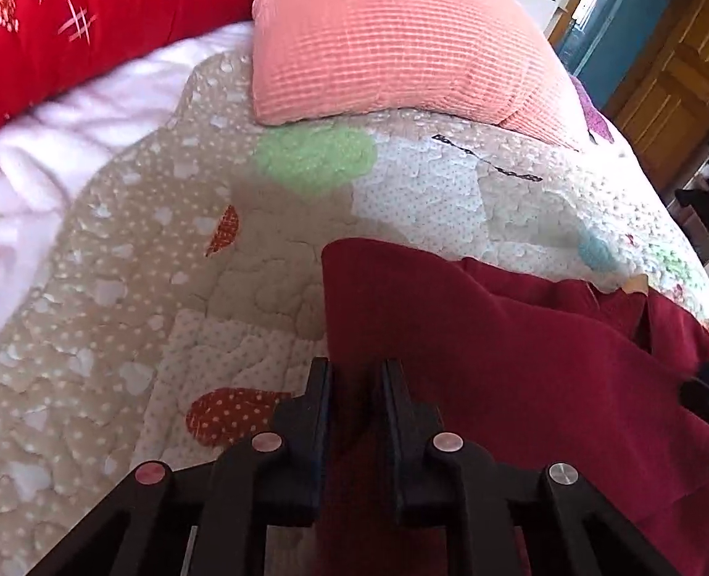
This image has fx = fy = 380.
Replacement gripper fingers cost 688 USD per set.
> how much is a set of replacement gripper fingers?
A set costs 688 USD.
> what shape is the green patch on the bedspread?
It's roughly oval.
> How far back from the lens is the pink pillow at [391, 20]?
252 millimetres.
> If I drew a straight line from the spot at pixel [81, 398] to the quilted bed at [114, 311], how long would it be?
43 millimetres.
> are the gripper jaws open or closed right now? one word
Open
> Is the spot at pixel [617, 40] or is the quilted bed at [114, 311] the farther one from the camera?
The spot at pixel [617, 40].
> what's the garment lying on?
a patterned quilt on a bed
